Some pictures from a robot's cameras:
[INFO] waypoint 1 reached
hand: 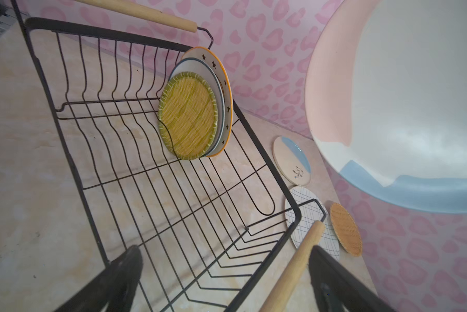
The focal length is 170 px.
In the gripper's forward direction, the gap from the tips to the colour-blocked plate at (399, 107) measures 13.1 centimeters.
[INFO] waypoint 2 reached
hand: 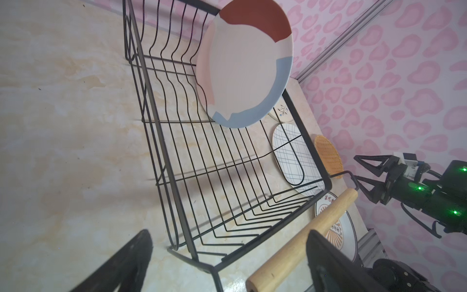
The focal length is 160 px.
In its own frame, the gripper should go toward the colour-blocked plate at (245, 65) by 4.5 centimeters right and 7.4 centimeters up.
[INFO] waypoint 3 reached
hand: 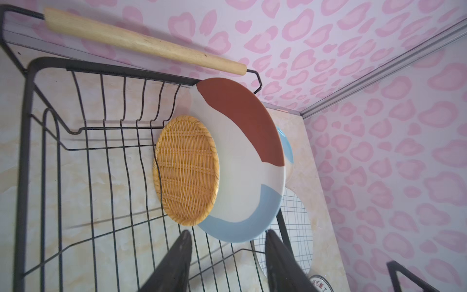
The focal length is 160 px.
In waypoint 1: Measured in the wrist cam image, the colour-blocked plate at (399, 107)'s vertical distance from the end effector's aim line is 4.6 centimeters up.
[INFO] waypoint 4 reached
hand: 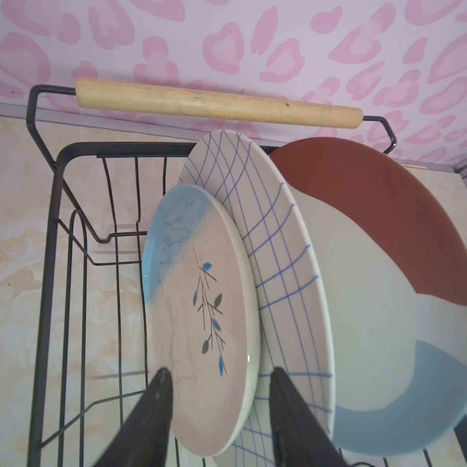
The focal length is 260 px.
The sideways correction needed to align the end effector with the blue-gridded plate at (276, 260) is 2.8 centimeters right.
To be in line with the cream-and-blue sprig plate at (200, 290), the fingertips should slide 1.2 centimeters left.
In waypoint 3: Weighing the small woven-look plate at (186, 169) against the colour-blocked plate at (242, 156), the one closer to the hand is the colour-blocked plate.
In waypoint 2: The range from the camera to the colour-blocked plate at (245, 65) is 35.8 centimeters.
